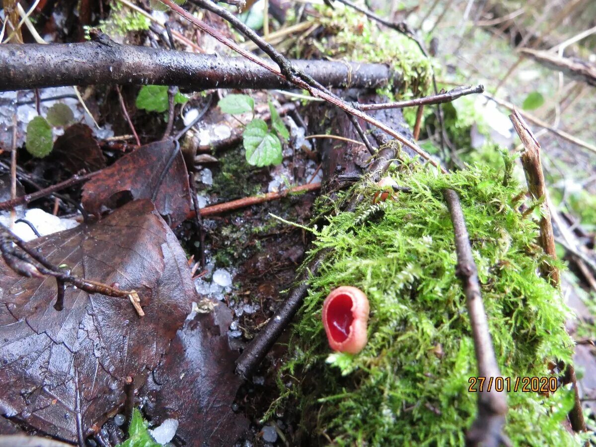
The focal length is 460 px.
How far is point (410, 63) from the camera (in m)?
0.262
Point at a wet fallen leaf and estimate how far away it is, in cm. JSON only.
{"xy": [142, 182], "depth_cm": 19.2}
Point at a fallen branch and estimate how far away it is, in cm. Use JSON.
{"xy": [545, 238], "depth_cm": 16.4}
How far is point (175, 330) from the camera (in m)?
0.160
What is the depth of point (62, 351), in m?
0.146
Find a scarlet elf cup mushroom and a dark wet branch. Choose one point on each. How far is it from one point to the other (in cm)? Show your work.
Scarlet elf cup mushroom: pixel (346, 319), depth: about 13.9 cm
Dark wet branch: pixel (302, 282), depth: about 15.5 cm
Difference in the image plane: about 1.6 cm
Depth difference = 15.5 - 13.9 = 1.6 cm
Straight-line distance = sqrt(difference in the image plane^2 + depth difference^2) = sqrt(1.6^2 + 1.6^2) = 2.3 cm
